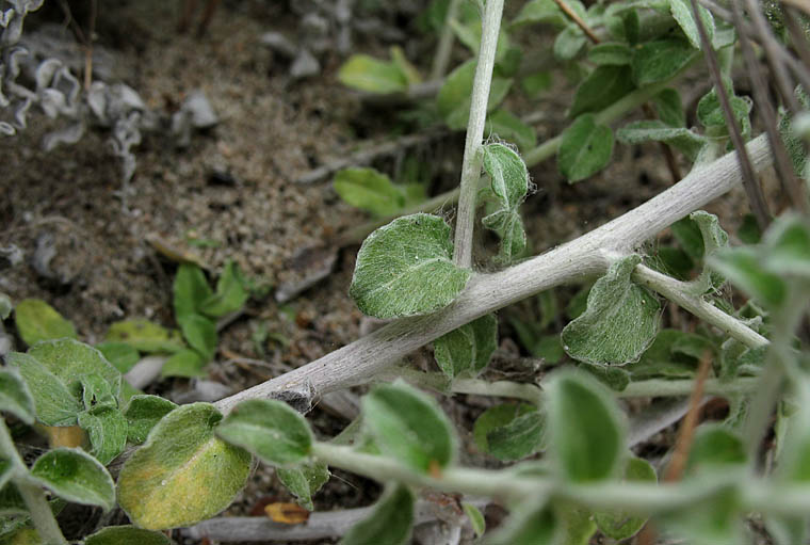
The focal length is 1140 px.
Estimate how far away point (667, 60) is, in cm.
34.0
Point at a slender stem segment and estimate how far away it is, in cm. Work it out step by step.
Location: (697, 305)
Edge pixels: (635, 268), (765, 345)
Apparent size = sqrt((765 - 635)^2 + (345 - 268)^2) = 151 px
Actual size: about 3.9 cm
Depth = focal length * actual size / apparent size = 1140 * 3.9 / 151 = 29.4 cm
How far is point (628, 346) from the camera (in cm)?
29.0
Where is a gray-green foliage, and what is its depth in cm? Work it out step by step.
Location: (407, 269)
Edge pixels: (355, 300), (451, 242)
Apparent size = sqrt((451 - 355)^2 + (300 - 242)^2) = 112 px
Actual size: about 2.8 cm
Depth = focal length * actual size / apparent size = 1140 * 2.8 / 112 = 28.5 cm
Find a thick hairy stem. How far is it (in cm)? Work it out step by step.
Location: (511, 285)
Edge pixels: (221, 409), (771, 157)
Apparent size = sqrt((771 - 221)^2 + (409 - 157)^2) = 605 px
Actual size: about 15.9 cm
Depth = focal length * actual size / apparent size = 1140 * 15.9 / 605 = 30.0 cm
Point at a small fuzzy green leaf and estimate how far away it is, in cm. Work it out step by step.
Location: (182, 471)
Edge pixels: (130, 517), (221, 418)
Apparent size = sqrt((221 - 130)^2 + (517 - 418)^2) = 134 px
Actual size: about 3.2 cm
Depth = focal length * actual size / apparent size = 1140 * 3.2 / 134 = 27.2 cm
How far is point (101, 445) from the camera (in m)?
0.275
